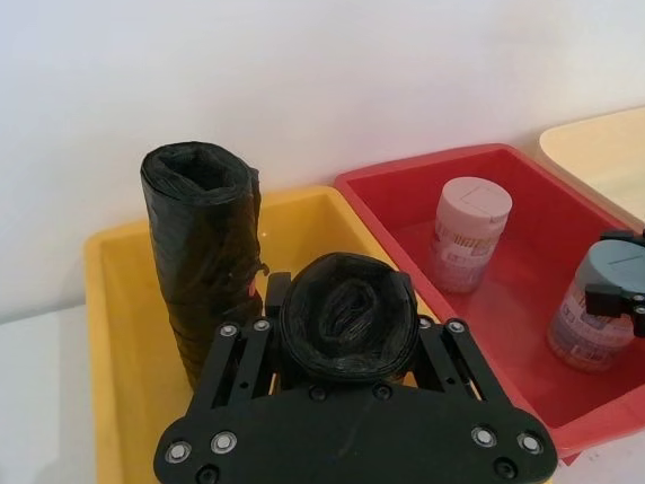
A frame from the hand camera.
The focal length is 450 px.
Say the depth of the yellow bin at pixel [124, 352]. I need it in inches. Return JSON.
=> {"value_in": 10}
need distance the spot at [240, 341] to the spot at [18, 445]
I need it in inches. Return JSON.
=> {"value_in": 8}
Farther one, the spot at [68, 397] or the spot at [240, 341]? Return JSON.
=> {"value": "spot at [68, 397]"}
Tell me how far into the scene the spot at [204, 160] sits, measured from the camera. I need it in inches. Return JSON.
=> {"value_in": 8}
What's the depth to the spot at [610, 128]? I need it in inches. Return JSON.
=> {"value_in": 19}
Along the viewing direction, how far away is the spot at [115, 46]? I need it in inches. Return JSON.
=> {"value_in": 10}
